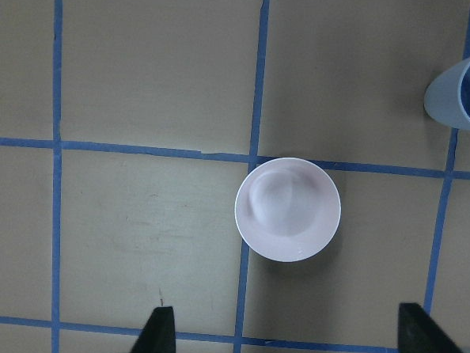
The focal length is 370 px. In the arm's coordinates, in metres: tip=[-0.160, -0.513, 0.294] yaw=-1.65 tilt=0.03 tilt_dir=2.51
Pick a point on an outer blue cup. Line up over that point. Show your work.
Outer blue cup: at (456, 104)
Spot straight below the gripper: (268, 197)
Gap right in the picture ≈ 0.174 m
Gap up in the picture ≈ 0.104 m
Picture right, in the arm's axes = (cos(yaw), sin(yaw)) = (cos(-1.65), sin(-1.65)) = (-0.079, -0.997)
Picture up, in the arm's axes = (-sin(yaw), cos(yaw)) = (0.997, -0.079)
Move = gap right × picture right + gap up × picture up = 0.174 × (-0.079, -0.997) + 0.104 × (0.997, -0.079) = (0.090, -0.182) m
Goal = tip + move = (-0.160, -0.513) + (0.090, -0.182) = (-0.070, -0.695) m
Length of the move = √(0.090² + (-0.182)²) = 0.203 m
Lined up before the move (within 0.02 m)? 0.203 ≥ 0.02, so no
